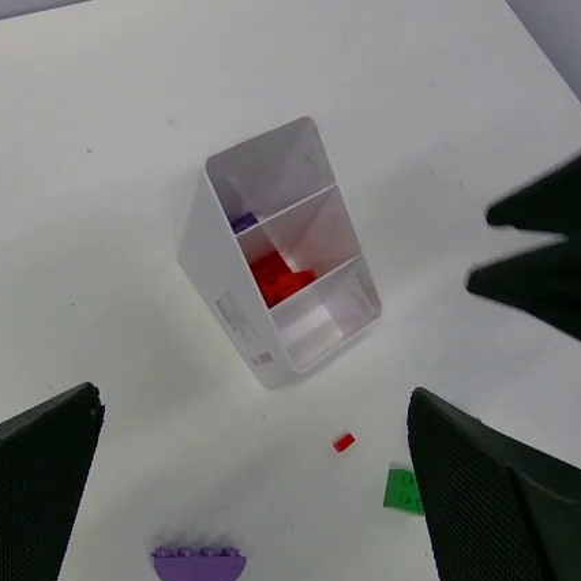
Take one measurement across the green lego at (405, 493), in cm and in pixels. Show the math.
Real size ≈ 3.2 cm
Edge pixels: (403, 511), (409, 470)
Apparent size = √((409 − 403)² + (511 − 470)²) = 41 px
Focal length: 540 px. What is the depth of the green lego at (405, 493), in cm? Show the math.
Depth = focal length × real size ÷ apparent size = 540 × 3.2 ÷ 41 = 42.1 cm
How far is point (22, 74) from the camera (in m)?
0.454
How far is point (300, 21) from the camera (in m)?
0.575
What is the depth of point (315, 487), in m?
0.429
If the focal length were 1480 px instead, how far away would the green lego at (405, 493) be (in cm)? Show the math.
Depth = focal length × real size ÷ apparent size = 1480 × 3.2 ÷ 41 = 115.5 cm
